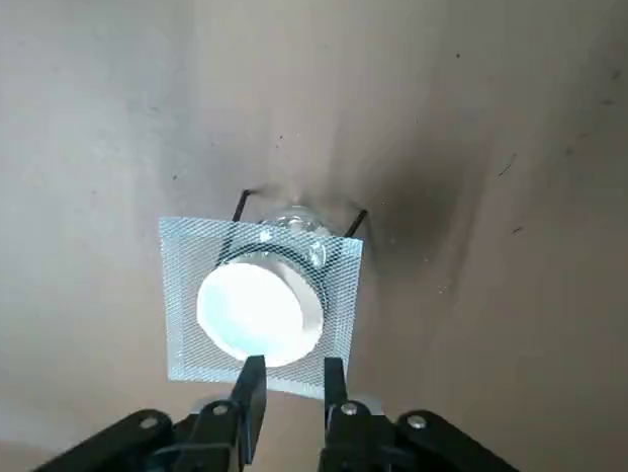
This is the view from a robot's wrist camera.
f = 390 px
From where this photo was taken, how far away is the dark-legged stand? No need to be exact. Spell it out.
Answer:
Thirty-three centimetres.
